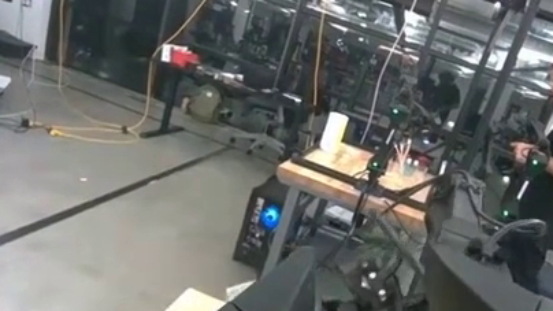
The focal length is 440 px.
I want to know how far the surface at (251, 39) is from the camera. In m, please. 4.83 m
Tell me: the surface at (312, 21) or the surface at (133, 254), which is nearer the camera? the surface at (133, 254)
What depth does the camera see the surface at (255, 76) at? In m, please. 4.65 m
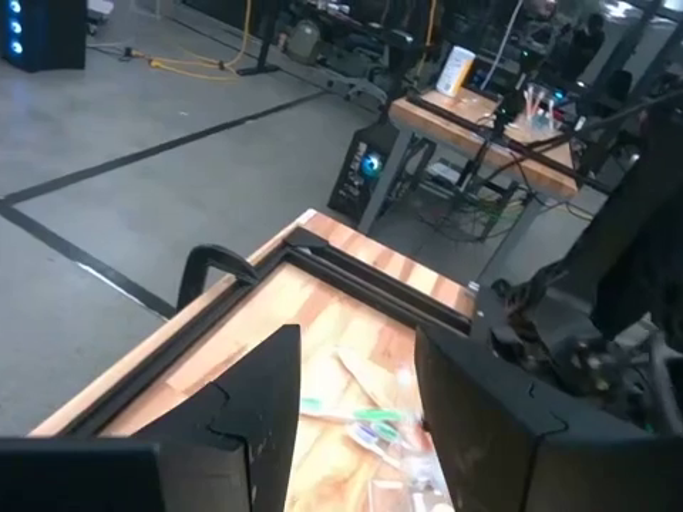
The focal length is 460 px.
I want to know how far the surface at (293, 184) is from the camera. In m, please. 2.76 m
Tell me: the surface at (345, 255) or the surface at (503, 189), which is nearer the camera? the surface at (345, 255)
What depth does the camera see the surface at (578, 381) at? In m, please. 0.36 m
